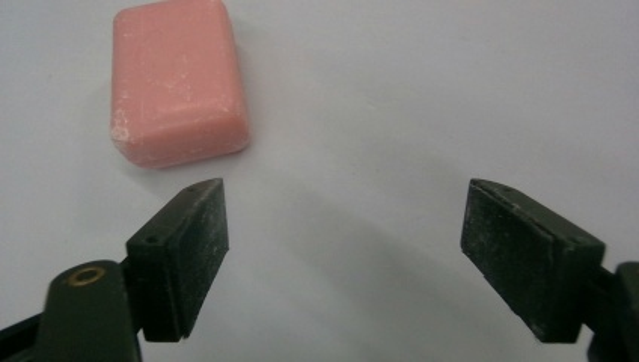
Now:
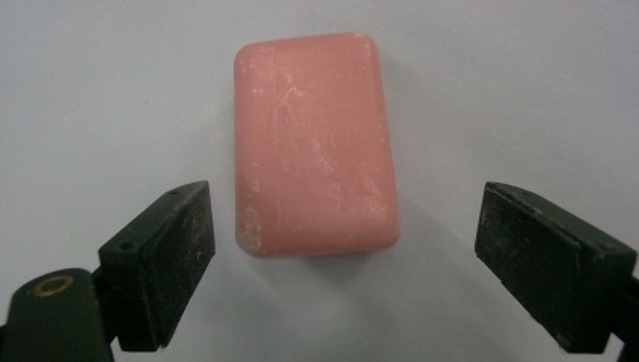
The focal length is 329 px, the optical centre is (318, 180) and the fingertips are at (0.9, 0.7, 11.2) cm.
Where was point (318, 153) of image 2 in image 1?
[173, 67]
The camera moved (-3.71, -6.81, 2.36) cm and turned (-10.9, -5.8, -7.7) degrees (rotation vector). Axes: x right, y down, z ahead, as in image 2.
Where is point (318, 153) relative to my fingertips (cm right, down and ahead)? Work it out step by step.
In image 1: (173, 67)
Lens distortion: small
Without the rotation = (173, 67) rotated by (10.9, 5.8, 7.7) degrees = (221, -21)
Shift in y = -21 - 153 = -174 px
Pixels from centre = -21 - 180 = -201 px
Depth = (focal length * move down - pixels from centre * move ahead) / shift = (329 * (-6.81) - (-201) * 2.36) / (-174) = (-2240.49 - (-474.36)) / (-174) = -1766.13 / (-174) = 10.2 cm
Right of the camera = (x - centre x) * depth / focal length = (318 - 318) * 10.2 / 329 = 0.0 cm
Down from the camera = (y - centre y) * depth / focal length = (153 - 180) * 10.2 / 329 = -0.8 cm
From the fingertips = (right, down, depth) - fingertips = (0.0, -0.8, 10.2) - (0.9, 0.7, 11.2) = (-0.9, -1.5, -1.0) cm
Is that point where the fingertips would close? maybe
